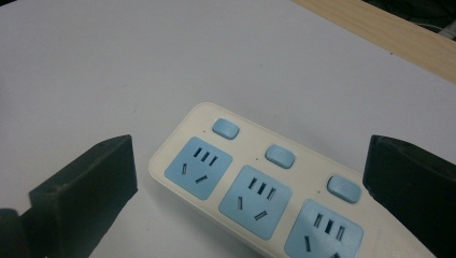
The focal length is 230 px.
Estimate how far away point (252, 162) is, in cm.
15.2
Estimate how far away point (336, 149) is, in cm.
18.5
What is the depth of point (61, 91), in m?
0.232
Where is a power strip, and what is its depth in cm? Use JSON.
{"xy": [287, 199], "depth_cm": 13.8}
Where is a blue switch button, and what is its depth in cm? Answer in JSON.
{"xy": [342, 187], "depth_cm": 13.8}
